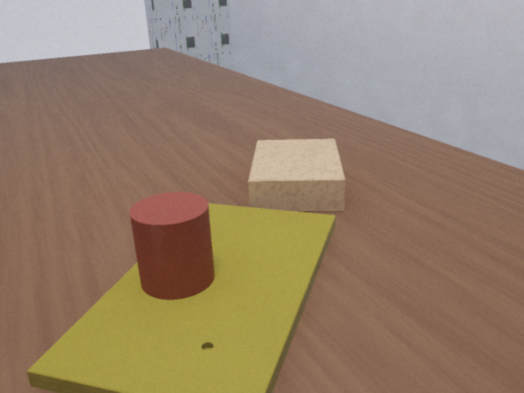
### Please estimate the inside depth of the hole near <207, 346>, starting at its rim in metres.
0.003 metres.

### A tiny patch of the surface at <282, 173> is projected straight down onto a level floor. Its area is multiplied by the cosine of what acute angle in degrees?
0°.

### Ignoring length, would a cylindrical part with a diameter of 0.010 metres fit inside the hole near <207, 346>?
Nope.

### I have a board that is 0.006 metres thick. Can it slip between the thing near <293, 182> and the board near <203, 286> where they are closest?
Yep.

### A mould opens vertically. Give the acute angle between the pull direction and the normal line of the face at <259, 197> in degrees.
90°.

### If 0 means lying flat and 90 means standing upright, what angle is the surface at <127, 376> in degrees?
0°.

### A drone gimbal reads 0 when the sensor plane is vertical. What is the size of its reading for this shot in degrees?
23°.

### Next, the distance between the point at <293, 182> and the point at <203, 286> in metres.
0.128 metres.

